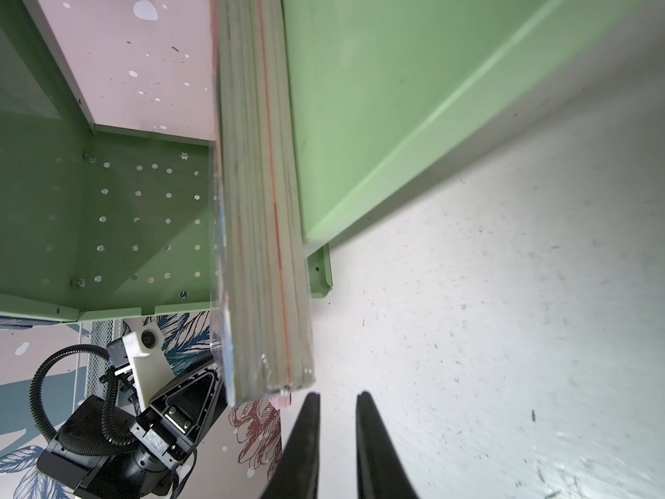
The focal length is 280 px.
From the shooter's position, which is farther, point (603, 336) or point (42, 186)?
point (42, 186)

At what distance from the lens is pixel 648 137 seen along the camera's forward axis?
10.8cm

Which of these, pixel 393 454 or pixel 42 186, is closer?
pixel 393 454

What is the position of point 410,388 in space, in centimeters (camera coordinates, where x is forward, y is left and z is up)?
(23.9, -6.6, -11.0)

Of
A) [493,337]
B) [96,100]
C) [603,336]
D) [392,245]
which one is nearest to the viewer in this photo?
[603,336]

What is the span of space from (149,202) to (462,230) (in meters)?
0.33

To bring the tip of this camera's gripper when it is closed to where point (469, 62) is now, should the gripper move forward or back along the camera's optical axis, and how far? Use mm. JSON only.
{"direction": "back", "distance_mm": 55}

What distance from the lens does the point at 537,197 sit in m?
0.15

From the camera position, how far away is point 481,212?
176 mm

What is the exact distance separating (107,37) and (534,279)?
2.106 feet

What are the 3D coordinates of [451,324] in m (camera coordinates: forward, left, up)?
(0.199, -0.085, -0.050)

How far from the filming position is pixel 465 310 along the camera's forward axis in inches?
7.41

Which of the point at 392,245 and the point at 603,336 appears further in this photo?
the point at 392,245

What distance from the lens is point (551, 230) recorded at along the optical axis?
140mm

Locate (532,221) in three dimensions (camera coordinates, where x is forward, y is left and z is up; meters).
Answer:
(0.148, -0.107, 0.014)

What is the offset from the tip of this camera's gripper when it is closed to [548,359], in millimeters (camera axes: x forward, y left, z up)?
(48, -110, -4)

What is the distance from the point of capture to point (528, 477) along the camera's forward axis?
0.502 feet

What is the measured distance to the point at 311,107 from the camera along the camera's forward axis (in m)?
0.10

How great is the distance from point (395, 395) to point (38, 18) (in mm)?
388

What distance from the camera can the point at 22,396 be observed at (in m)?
0.55

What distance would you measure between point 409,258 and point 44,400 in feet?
2.49

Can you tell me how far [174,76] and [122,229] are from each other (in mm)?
363

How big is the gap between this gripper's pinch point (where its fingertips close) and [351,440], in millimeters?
292

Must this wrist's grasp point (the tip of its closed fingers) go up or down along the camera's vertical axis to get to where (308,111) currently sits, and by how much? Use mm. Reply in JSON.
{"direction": "up", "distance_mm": 94}

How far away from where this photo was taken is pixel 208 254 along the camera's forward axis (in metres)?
0.34

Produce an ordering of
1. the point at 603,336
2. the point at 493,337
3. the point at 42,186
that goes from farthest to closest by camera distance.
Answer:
the point at 42,186
the point at 493,337
the point at 603,336

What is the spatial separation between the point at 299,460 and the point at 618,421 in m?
0.14
